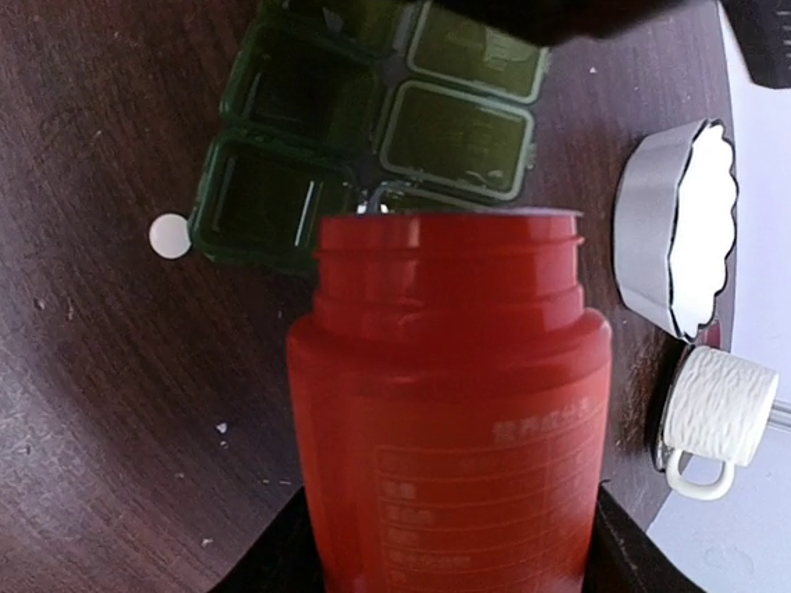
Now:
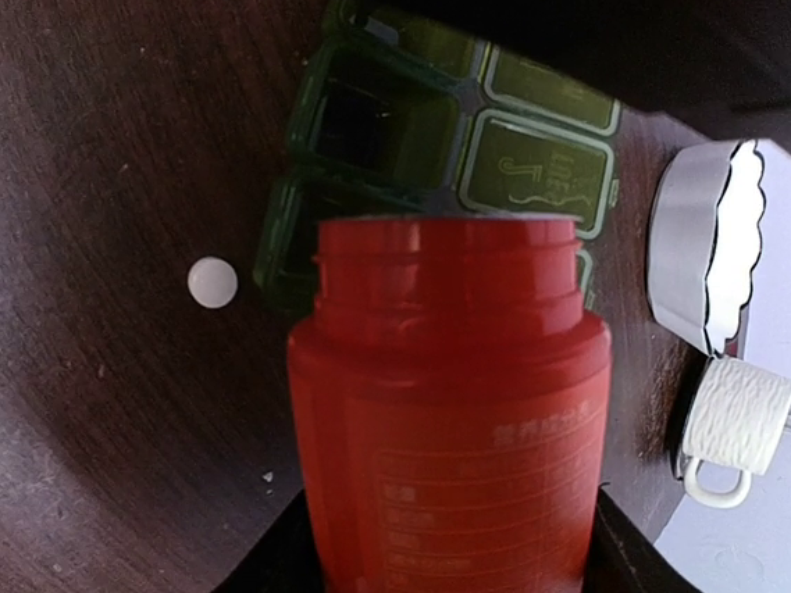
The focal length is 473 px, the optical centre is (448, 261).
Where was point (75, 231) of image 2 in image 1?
[54, 187]
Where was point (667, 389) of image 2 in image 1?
[645, 378]
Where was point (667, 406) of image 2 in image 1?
[646, 395]
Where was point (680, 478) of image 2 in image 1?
[662, 470]
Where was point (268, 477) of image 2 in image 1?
[222, 428]
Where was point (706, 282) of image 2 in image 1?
[669, 262]
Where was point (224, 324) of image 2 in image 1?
[180, 274]
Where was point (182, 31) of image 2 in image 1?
[151, 18]
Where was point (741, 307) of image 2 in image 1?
[716, 294]
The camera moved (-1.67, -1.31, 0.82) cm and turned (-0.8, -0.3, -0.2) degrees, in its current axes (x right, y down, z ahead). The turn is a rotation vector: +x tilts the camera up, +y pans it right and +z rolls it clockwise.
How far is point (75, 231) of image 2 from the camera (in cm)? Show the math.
Match in image 1: (54, 187)
Lens distortion: too large to triangulate
Depth ≈ 7.7 cm
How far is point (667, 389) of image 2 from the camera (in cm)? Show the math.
Match in image 1: (645, 378)
Lens distortion: too large to triangulate
Depth ≈ 33.0 cm
